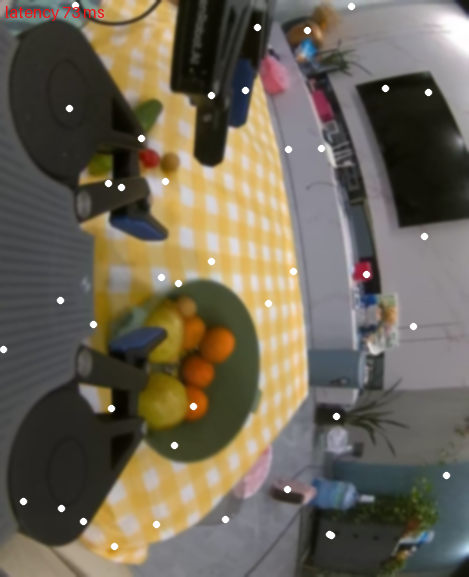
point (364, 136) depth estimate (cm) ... 168.2
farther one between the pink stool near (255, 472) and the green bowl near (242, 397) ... pink stool
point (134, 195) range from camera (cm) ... 8.6
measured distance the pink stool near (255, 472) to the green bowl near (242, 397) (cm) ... 70.9
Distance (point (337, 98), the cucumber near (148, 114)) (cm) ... 226.5
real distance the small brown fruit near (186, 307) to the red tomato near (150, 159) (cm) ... 19.1
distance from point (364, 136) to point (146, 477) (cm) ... 230.3
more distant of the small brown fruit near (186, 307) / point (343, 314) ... point (343, 314)
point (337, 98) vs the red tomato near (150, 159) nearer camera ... red tomato near (150, 159)
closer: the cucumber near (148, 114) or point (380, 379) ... cucumber near (148, 114)
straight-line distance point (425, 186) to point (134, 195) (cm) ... 200.6
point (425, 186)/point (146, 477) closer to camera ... point (146, 477)
